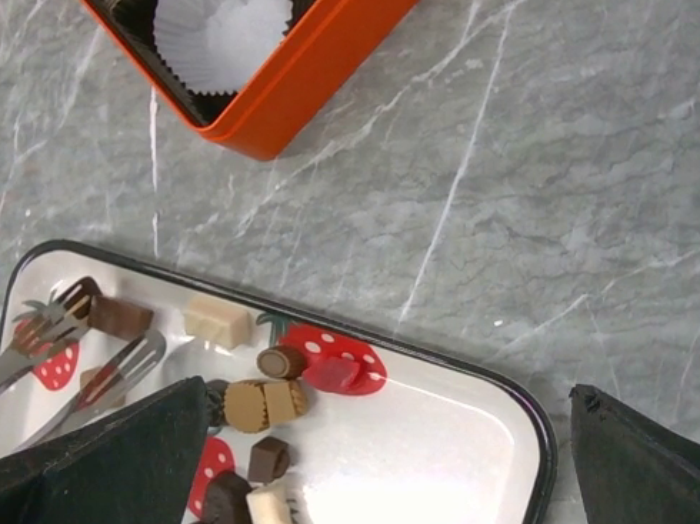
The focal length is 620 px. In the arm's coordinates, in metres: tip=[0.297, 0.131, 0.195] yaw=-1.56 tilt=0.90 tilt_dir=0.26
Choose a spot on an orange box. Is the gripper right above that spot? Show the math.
Orange box: at (319, 63)
Spot straight below the gripper: (503, 351)
Offset right in the image: about -0.087 m
Offset up in the image: about 0.147 m
Image right, in the arm's axes = (cos(yaw), sin(yaw)) = (cos(-1.56), sin(-1.56)) = (0.011, -1.000)
Image up, in the arm's axes = (-sin(yaw), cos(yaw)) = (1.000, 0.011)
Move = offset right * image right + offset up * image up = -0.087 * (0.011, -1.000) + 0.147 * (1.000, 0.011) = (0.146, 0.089) m
Target = tip + move = (0.297, 0.131) + (0.146, 0.089) = (0.443, 0.220) m
Distance to move = sqrt(0.146^2 + 0.089^2) = 0.171 m
Lined up (within 0.02 m)? 0.171 >= 0.02, so no
